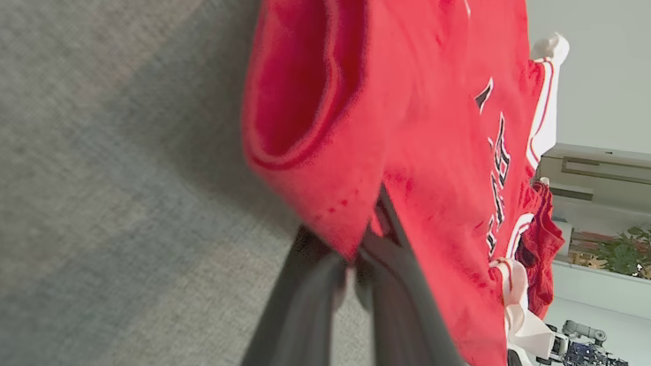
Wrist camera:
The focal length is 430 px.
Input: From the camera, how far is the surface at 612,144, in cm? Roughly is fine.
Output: approx. 84 cm
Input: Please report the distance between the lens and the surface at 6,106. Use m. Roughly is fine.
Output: approx. 0.06 m
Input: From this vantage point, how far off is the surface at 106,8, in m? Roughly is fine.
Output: approx. 0.07 m
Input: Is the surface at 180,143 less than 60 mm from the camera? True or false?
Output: false
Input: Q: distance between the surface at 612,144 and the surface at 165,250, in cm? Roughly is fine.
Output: approx. 97 cm
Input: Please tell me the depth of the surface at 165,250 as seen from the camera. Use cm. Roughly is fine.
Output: approx. 10 cm
